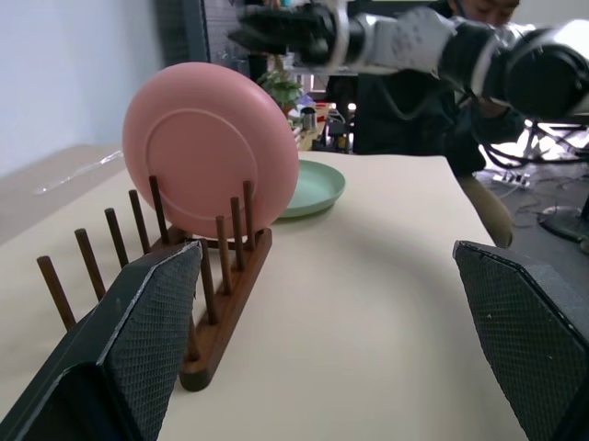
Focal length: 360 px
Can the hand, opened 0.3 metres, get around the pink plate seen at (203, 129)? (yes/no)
Yes.
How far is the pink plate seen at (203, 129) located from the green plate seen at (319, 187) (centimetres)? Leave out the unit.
27.2
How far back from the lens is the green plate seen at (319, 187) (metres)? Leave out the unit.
0.567
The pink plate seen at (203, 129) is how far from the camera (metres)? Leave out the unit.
0.325
